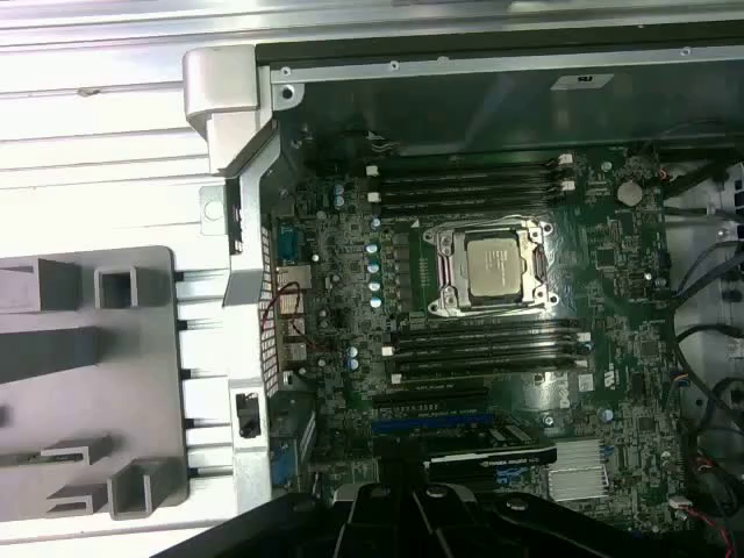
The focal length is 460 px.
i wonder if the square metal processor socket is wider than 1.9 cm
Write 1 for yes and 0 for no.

1

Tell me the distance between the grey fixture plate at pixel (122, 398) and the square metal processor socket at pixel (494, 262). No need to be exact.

31 cm

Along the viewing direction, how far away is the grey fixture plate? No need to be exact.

36 cm

